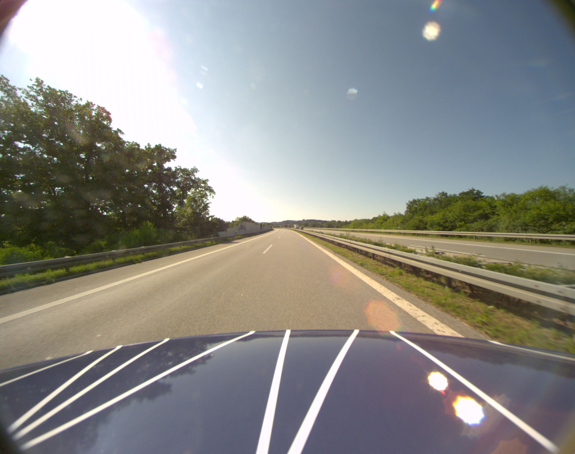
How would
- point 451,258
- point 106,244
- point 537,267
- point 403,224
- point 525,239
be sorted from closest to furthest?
point 537,267
point 451,258
point 525,239
point 106,244
point 403,224

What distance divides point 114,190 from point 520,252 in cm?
3859

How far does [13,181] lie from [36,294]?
105 feet

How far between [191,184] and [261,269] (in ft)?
163

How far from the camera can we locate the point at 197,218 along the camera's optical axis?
26.7 meters

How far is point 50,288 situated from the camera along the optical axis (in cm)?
636

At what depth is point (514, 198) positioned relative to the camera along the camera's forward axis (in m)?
18.9

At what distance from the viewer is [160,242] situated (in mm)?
16439

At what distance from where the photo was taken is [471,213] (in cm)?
2327

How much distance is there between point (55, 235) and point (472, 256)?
124 feet

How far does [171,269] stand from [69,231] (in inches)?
1128

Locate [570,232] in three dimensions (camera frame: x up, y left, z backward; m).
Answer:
(-0.21, -19.43, -13.93)

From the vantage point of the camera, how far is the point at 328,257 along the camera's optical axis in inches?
422

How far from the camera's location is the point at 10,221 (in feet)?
69.8

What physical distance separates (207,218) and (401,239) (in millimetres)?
25925

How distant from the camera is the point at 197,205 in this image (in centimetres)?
2770

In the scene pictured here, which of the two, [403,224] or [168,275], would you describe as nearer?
[168,275]

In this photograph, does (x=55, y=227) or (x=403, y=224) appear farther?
(x=403, y=224)

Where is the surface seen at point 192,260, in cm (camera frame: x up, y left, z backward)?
(-171, 525, -1103)

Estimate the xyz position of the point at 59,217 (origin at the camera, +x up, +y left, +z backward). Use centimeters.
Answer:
(135, 2524, -2227)

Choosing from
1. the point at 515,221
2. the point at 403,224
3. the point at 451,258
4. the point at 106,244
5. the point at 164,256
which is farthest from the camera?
the point at 403,224

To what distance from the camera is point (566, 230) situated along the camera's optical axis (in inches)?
549
